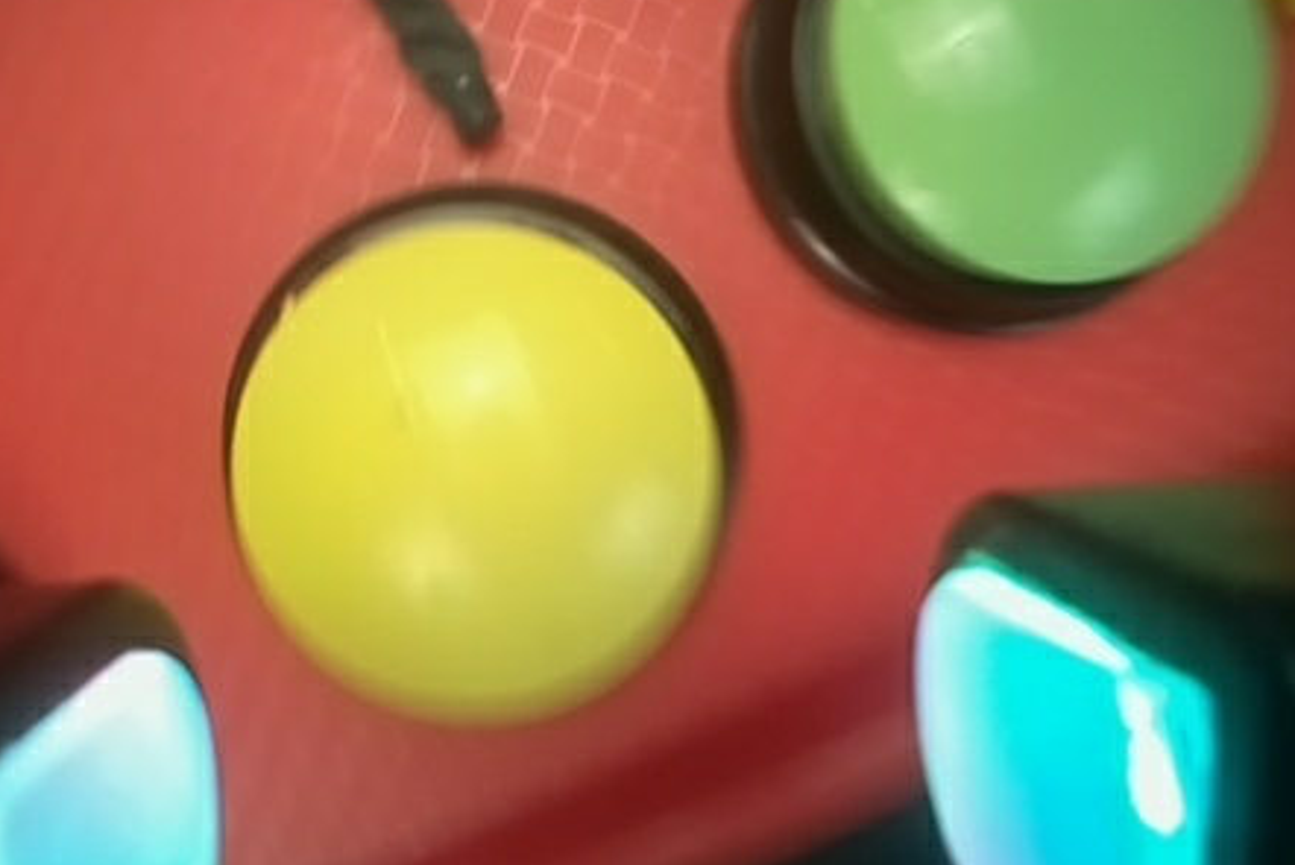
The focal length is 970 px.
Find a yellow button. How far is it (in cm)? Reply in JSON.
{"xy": [479, 458], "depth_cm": 13.3}
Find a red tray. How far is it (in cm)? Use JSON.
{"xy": [42, 65], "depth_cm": 17.2}
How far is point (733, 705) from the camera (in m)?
0.170
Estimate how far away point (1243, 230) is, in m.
0.175
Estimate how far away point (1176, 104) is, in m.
0.139
